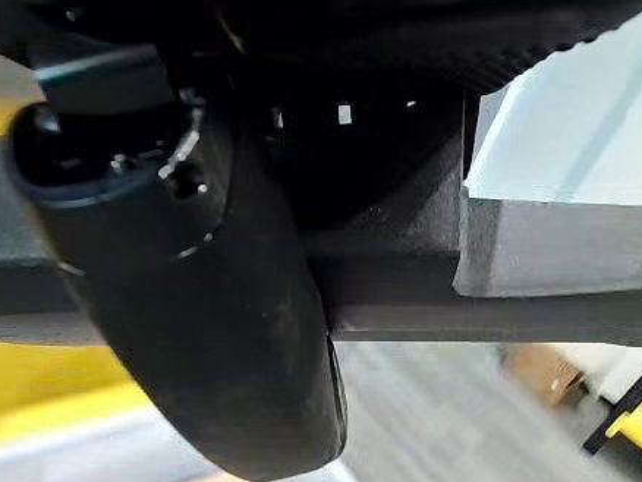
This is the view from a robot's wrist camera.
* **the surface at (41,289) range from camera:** 86 mm.
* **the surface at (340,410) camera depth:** 96 mm.
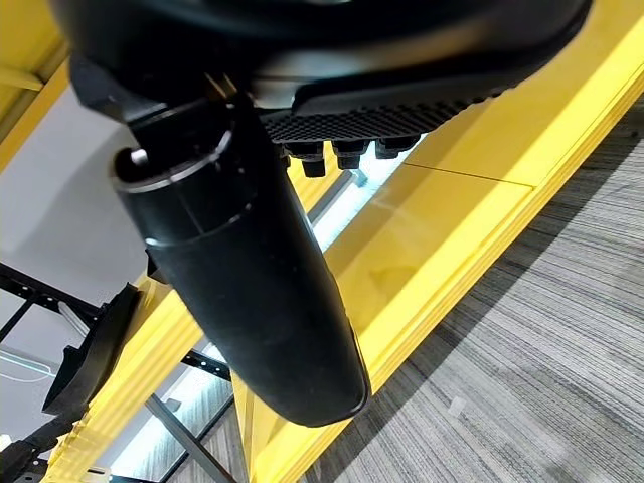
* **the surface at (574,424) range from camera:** 522 mm.
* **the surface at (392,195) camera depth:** 870 mm.
